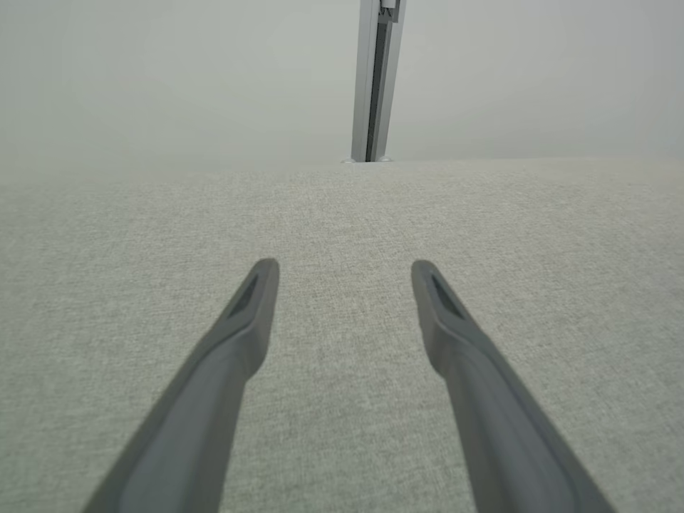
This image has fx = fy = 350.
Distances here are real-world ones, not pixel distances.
**Question:** How far from the spot at pixel (193, 318) is the spot at pixel (37, 104)?
**Answer:** Estimated: 56.3 cm.

**Question:** Distance from the spot at pixel (135, 236) to the spot at pixel (452, 199)?
**Answer:** It comes to 23.7 cm.

**Question:** Estimate the camera's range to the spot at pixel (233, 190).
**Answer:** About 30.1 cm from the camera.

**Question:** Checking: how far is the spot at pixel (591, 436) from the spot at pixel (245, 482)?
**Answer:** 13.6 cm

